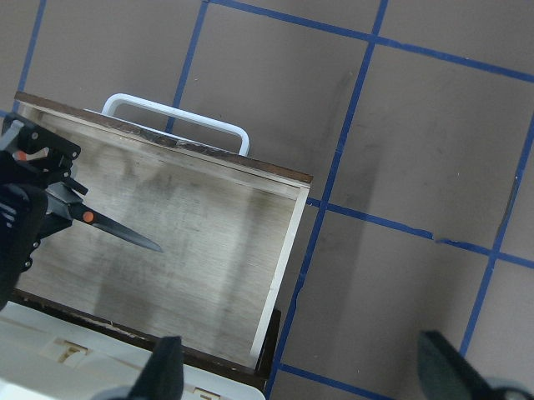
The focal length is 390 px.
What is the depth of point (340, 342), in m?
0.54
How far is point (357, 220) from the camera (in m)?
0.54
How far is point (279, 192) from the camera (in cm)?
41.7
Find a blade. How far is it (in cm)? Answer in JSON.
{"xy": [80, 212], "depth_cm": 38.4}
